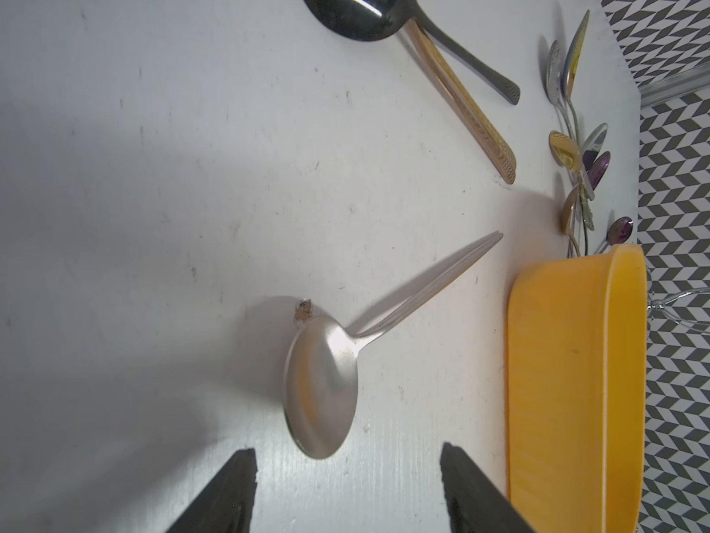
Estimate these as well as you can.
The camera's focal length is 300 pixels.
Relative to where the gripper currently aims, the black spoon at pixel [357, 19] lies 1.2 centimetres right and 12.8 centimetres up.
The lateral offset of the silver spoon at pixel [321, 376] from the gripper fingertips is 0.4 centimetres left.
